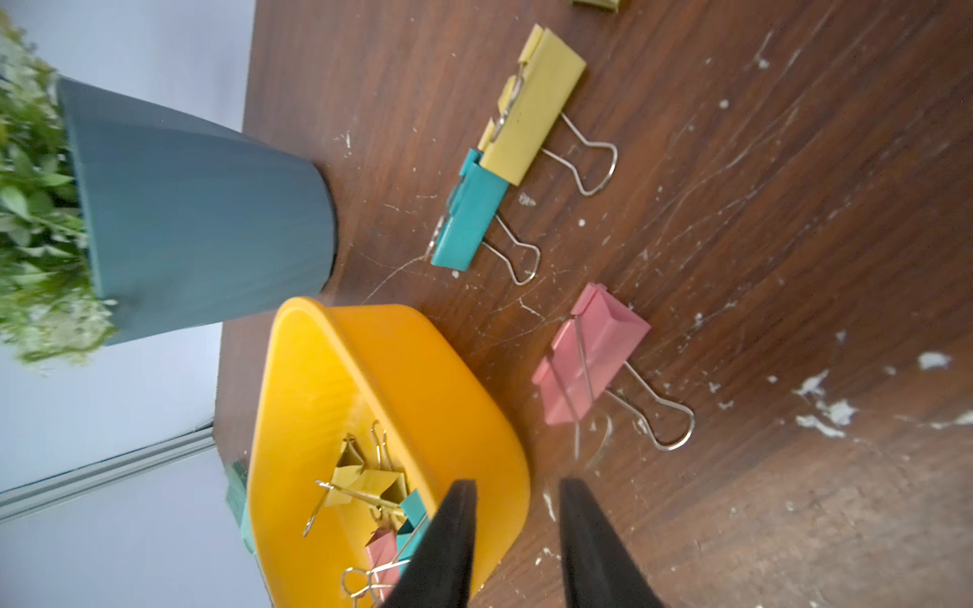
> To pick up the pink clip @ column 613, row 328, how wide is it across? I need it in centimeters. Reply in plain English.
About 2.8 centimetres.
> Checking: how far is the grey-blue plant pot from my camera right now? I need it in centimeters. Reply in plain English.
Its depth is about 18.9 centimetres.
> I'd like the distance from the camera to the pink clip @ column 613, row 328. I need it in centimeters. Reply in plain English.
The pink clip @ column 613, row 328 sits about 12.6 centimetres away.
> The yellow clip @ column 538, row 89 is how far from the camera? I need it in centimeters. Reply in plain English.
The camera is 13.5 centimetres from the yellow clip @ column 538, row 89.
